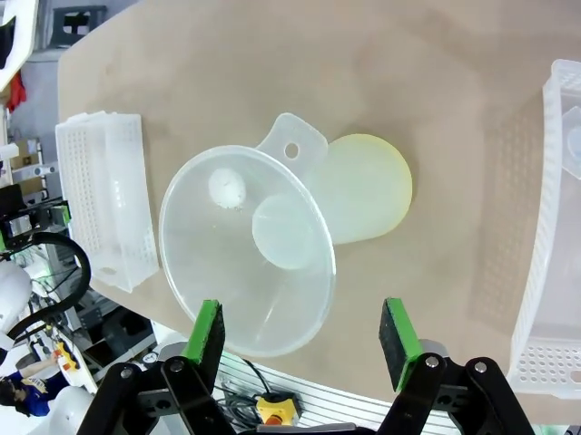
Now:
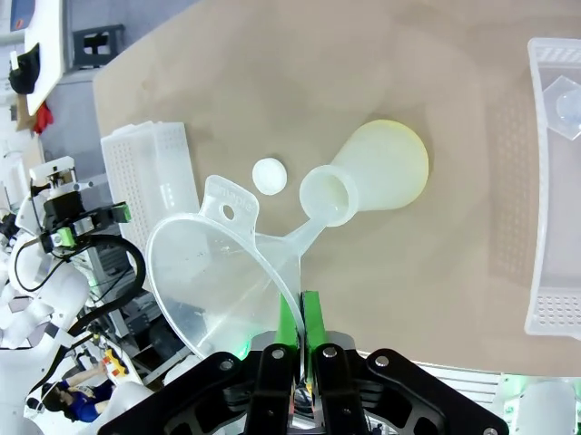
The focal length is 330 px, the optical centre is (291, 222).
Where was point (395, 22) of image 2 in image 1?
[391, 21]
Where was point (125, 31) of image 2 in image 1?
[107, 13]
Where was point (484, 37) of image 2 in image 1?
[494, 50]
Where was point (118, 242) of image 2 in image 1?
[64, 242]
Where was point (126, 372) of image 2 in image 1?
[77, 367]
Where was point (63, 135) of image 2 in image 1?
[34, 114]
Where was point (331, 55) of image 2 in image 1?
[312, 52]
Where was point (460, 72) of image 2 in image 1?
[462, 88]
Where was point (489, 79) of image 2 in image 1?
[495, 99]
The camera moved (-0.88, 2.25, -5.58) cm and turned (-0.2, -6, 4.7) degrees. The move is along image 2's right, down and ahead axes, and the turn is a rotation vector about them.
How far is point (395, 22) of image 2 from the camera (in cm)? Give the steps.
In image 1: (391, 21)
Lens distortion: too large to triangulate
Depth by eye ≈ 31.3 cm
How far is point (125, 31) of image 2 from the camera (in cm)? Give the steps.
In image 1: (107, 13)
Lens distortion: too large to triangulate
Depth by eye ≈ 180.3 cm
